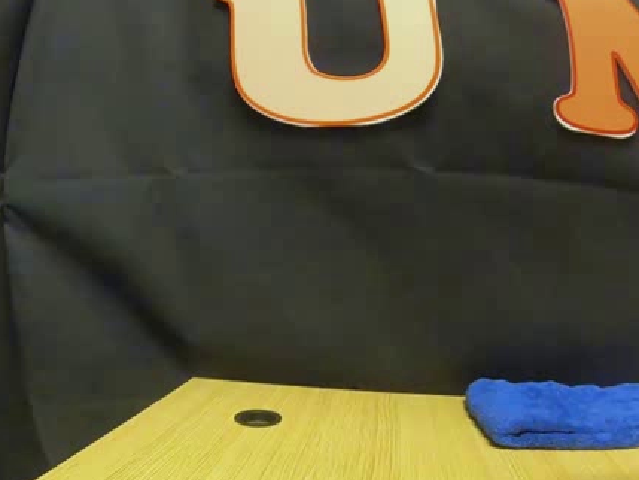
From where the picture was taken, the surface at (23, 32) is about 58.8 cm away.
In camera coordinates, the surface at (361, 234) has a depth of 62.0 cm.
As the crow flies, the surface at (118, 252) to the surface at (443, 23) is 58.1 cm.
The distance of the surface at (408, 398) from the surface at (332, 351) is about 13.0 cm.
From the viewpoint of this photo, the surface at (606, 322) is 56.1 cm away.
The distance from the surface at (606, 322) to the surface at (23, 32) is 97.6 cm.
